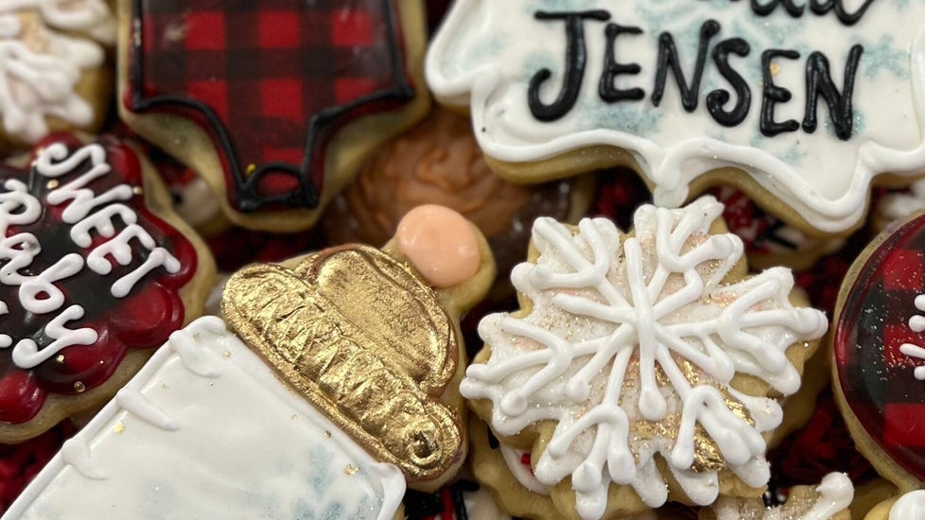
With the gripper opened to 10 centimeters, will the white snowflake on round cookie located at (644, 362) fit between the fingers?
yes

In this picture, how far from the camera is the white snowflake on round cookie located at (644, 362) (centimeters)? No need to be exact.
approx. 41 centimeters

